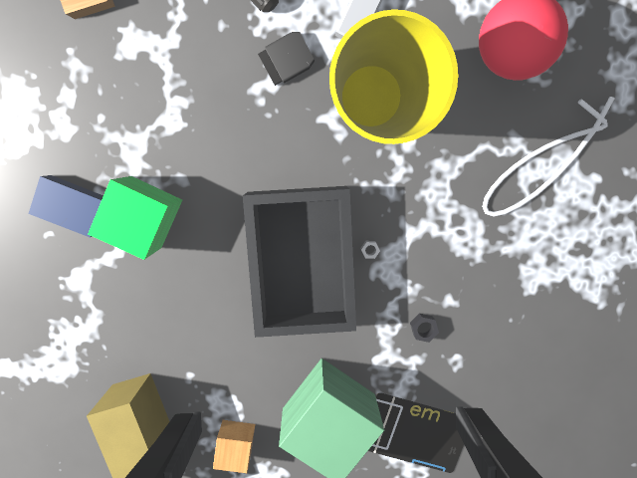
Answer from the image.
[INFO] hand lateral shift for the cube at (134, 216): 13.1 centimeters to the left
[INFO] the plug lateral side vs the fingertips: Left
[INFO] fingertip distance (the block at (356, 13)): 30.3 centimeters
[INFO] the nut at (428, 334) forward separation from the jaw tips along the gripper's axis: 26.9 centimeters
